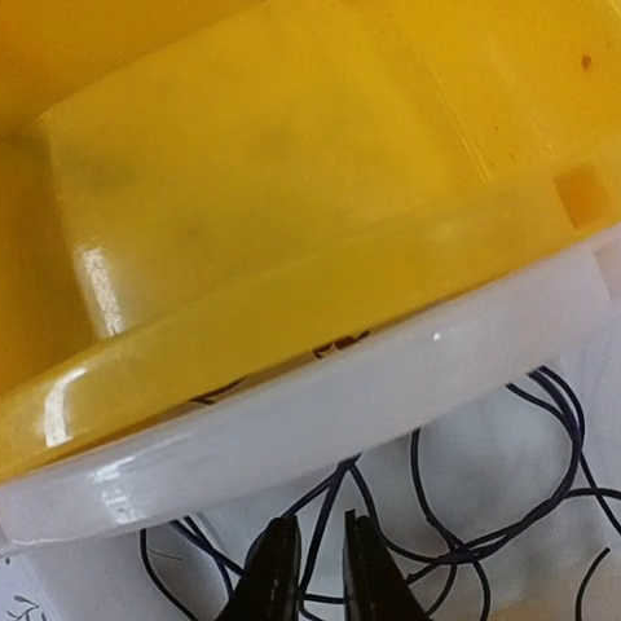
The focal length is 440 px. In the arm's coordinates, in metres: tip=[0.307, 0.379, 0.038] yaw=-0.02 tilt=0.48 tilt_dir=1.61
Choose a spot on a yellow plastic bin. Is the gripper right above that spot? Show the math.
Yellow plastic bin: pixel (172, 194)
Where the gripper would land: (321, 493)
Error right in the image ≈ -0.042 m
Error up in the image ≈ 0.088 m
Image right, in the arm's axes = (cos(yaw), sin(yaw)) = (cos(-0.02), sin(-0.02)) = (1.000, -0.020)
Image up, in the arm's axes = (-sin(yaw), cos(yaw)) = (0.020, 1.000)
Move = error right × image right + error up × image up = -0.042 × (1.000, -0.020) + 0.088 × (0.020, 1.000) = (-0.040, 0.089) m
Target = tip + move = (0.307, 0.379) + (-0.040, 0.089) = (0.267, 0.468) m
Length of the move = √((-0.040)² + 0.089²) = 0.098 m
Lined up (within 0.02 m)? 0.098 ≥ 0.02, so no
